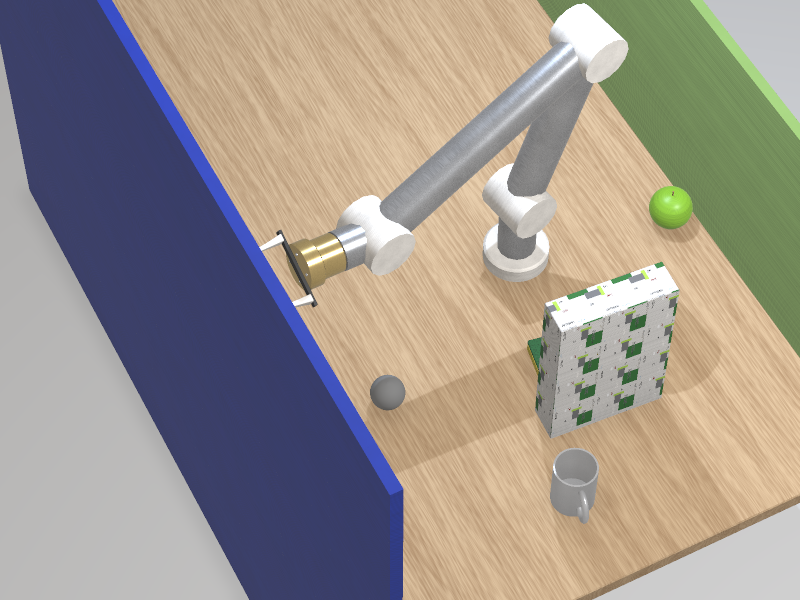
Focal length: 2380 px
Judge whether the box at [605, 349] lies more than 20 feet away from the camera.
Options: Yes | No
No
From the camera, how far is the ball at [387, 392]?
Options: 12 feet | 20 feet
12 feet
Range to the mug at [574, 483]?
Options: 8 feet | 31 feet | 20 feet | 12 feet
12 feet
